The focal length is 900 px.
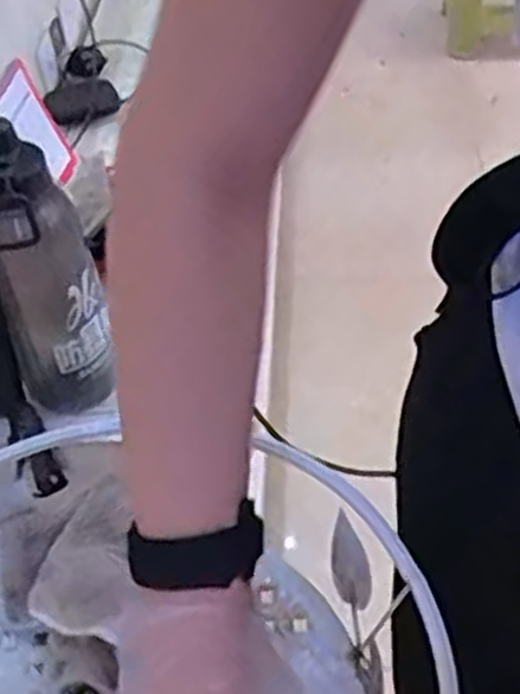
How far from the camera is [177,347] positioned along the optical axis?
1.179 feet

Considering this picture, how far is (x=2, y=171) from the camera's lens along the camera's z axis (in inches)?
32.63

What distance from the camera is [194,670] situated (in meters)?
0.385

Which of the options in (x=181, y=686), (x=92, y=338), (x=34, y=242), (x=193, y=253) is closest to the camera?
(x=193, y=253)

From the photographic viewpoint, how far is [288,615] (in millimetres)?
514

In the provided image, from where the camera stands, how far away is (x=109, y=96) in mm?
1626

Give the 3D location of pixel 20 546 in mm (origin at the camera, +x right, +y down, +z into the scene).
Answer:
(-142, 118, 537)

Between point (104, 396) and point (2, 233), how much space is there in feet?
0.809

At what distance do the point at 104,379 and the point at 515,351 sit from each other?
0.654 meters

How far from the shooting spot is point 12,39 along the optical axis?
133.2 centimetres

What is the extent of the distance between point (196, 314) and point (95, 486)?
239 millimetres

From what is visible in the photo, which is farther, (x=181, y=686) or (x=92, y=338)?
(x=92, y=338)

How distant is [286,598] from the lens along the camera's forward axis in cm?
51.8

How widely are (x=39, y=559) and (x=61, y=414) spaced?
470 mm

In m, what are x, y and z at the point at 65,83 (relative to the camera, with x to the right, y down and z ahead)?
(-0.334, -0.452, 1.560)

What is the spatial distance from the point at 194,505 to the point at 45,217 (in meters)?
0.554

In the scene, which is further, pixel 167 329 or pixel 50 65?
pixel 50 65

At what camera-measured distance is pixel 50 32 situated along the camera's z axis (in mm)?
1506

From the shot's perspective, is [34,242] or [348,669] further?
[34,242]

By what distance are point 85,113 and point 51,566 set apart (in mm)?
1233

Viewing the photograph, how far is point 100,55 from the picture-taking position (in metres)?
1.616

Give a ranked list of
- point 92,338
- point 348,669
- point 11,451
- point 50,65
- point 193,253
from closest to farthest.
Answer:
point 193,253 < point 348,669 < point 11,451 < point 92,338 < point 50,65

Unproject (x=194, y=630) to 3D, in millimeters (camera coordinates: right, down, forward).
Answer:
(-28, 122, 388)
